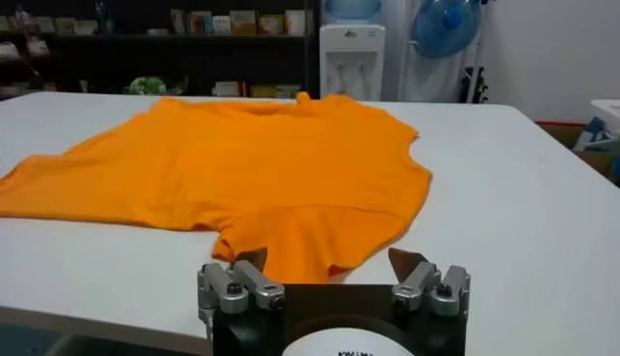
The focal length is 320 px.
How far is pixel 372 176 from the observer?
41.1 centimetres

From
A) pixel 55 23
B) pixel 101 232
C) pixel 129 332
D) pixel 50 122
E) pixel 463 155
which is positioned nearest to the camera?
pixel 129 332

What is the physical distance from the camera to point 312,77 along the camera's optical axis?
1.87 metres

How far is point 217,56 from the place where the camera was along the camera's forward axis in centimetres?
193.5

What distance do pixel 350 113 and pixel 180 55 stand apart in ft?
5.71

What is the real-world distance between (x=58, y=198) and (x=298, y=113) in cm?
40.7

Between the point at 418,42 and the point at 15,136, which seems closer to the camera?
the point at 15,136

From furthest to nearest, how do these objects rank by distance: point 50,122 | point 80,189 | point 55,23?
point 55,23
point 50,122
point 80,189

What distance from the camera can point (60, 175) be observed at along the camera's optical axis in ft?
1.42

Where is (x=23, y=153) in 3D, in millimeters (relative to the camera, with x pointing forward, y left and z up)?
(512, 472, 42)

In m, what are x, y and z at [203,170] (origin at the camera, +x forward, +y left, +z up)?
(0.434, 0.151, 0.012)

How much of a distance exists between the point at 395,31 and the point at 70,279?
6.029ft

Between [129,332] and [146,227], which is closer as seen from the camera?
[129,332]

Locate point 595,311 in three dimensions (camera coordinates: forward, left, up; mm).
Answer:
(235, -210, -98)

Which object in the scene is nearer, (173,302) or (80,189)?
(173,302)

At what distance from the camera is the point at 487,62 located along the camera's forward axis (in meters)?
1.75

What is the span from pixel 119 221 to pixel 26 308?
108 millimetres

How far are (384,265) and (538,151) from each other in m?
0.36

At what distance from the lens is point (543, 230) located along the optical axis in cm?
31.4

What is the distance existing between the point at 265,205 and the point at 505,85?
6.278ft

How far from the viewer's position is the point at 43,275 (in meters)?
0.28

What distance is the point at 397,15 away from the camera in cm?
169.7

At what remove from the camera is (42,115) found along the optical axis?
0.69 metres
